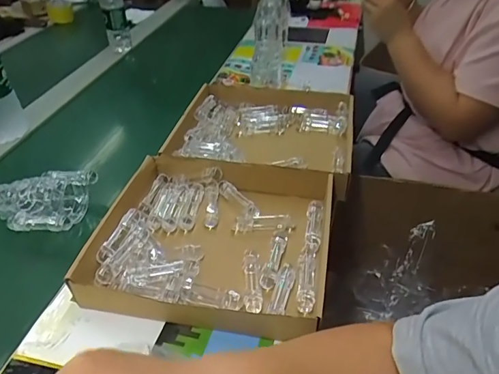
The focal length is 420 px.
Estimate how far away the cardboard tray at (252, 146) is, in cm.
82.2
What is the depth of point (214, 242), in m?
0.566
